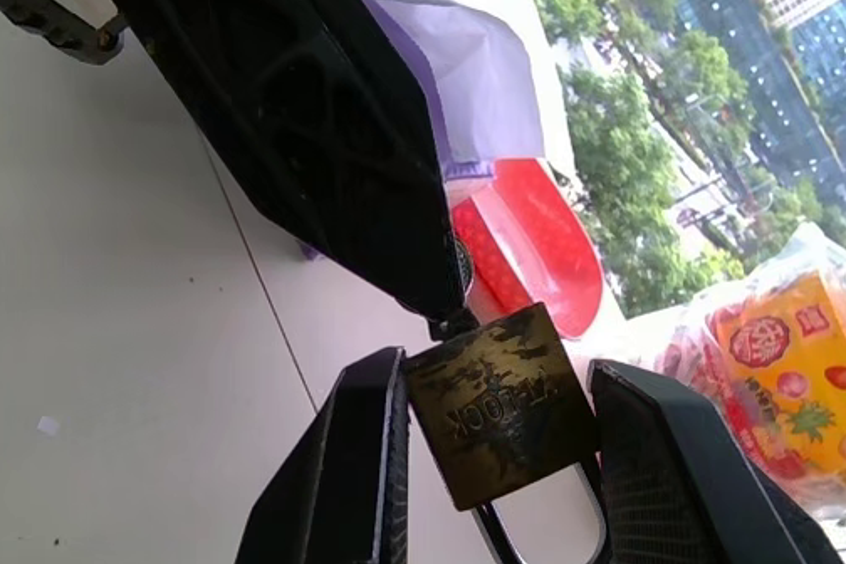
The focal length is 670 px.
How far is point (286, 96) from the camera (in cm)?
8.7
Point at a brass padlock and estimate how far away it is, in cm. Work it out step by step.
Position in the image: (504, 407)
Endpoints: (468, 332), (533, 481)
Size in pixels = sqrt((533 - 468)^2 + (481 - 332)^2) = 163 px
Actual size ≈ 2.4 cm
Depth = focal length * actual size / size in pixels = 670 * 2.4 / 163 = 9.9 cm
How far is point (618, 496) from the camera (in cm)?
8.7
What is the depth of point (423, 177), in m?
0.087
